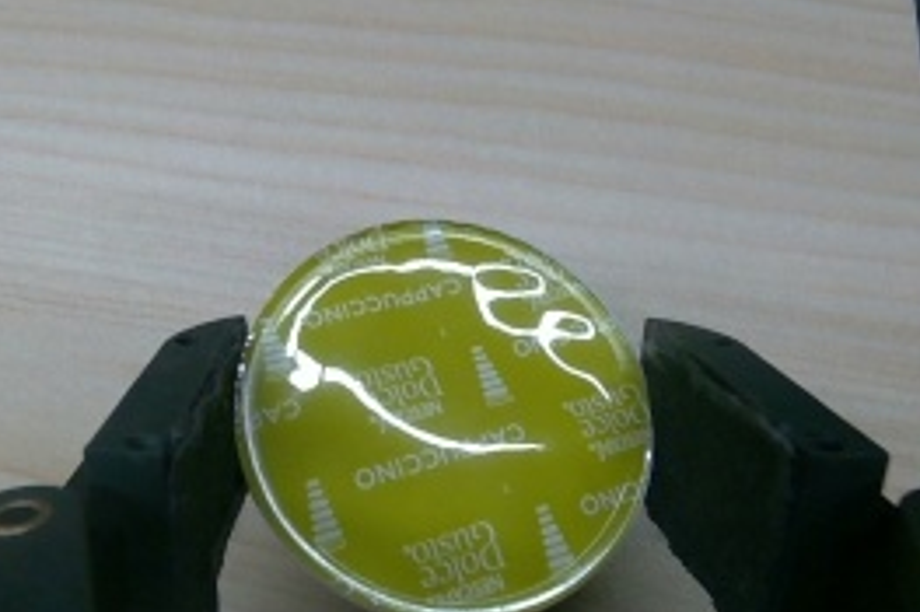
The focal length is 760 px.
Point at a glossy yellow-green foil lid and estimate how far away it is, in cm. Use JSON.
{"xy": [446, 417], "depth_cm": 8.2}
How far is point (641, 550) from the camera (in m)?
0.120
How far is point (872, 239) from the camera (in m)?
0.142
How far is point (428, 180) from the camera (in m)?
0.150
